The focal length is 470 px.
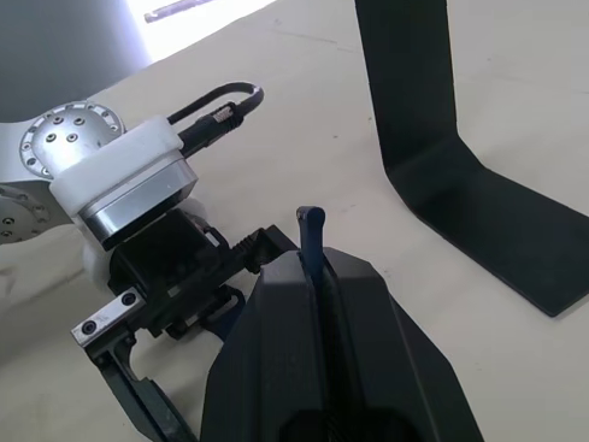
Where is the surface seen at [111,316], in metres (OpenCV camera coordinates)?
(-0.077, 0.040, 0.194)

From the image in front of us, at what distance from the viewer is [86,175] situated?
0.522ft

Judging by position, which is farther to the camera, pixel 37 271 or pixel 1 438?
pixel 37 271

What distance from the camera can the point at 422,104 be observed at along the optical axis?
0.876 feet

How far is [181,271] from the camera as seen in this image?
20.7 centimetres

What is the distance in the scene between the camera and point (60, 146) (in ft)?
0.760

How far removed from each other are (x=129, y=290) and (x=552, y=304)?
17.9 cm

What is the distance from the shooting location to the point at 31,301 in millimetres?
316

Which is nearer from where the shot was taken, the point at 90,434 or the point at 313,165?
the point at 90,434

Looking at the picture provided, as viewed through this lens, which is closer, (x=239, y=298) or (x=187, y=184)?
(x=187, y=184)

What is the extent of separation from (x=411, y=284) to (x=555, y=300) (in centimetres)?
6.0

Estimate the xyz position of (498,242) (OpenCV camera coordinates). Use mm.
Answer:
(99, 11, 239)

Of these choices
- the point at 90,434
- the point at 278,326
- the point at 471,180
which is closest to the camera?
the point at 278,326

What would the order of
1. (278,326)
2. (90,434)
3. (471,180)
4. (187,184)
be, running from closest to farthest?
(278,326), (187,184), (90,434), (471,180)

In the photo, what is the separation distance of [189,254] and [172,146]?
0.193 feet

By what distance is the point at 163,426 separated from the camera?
171 millimetres

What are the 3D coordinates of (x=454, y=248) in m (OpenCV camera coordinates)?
(0.080, 0.014, 0.246)

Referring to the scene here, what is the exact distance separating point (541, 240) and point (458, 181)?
63 millimetres

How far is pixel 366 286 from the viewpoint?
7.7cm

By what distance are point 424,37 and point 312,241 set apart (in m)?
0.194

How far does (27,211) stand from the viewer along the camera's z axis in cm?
24.7

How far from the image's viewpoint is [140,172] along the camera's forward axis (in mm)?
165

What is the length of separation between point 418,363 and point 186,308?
0.167 meters
